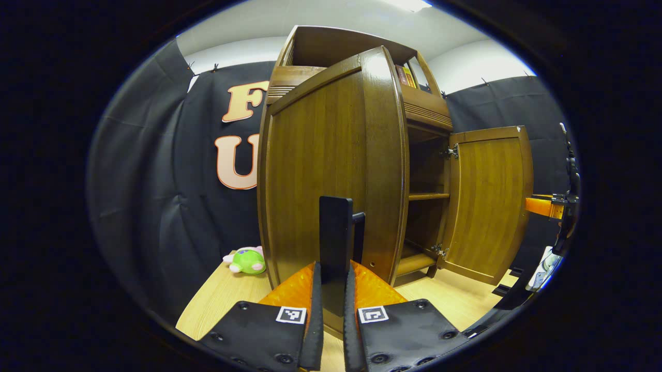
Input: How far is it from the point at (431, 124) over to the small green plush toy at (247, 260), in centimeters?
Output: The point at (431, 124) and the small green plush toy at (247, 260) sit about 86.1 cm from each other.
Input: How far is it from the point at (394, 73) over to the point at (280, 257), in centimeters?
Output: The point at (394, 73) and the point at (280, 257) sit about 39.6 cm from each other.
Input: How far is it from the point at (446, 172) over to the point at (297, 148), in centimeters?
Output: The point at (446, 172) and the point at (297, 148) sit about 49.3 cm from each other.
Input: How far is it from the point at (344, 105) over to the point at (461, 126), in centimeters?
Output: The point at (344, 105) and the point at (461, 126) sit about 145.8 cm from each other.
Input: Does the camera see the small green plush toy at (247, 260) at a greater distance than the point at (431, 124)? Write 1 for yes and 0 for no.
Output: 1
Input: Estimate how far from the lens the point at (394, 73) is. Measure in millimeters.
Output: In camera coordinates, the point at (394, 73) has a depth of 115 mm.
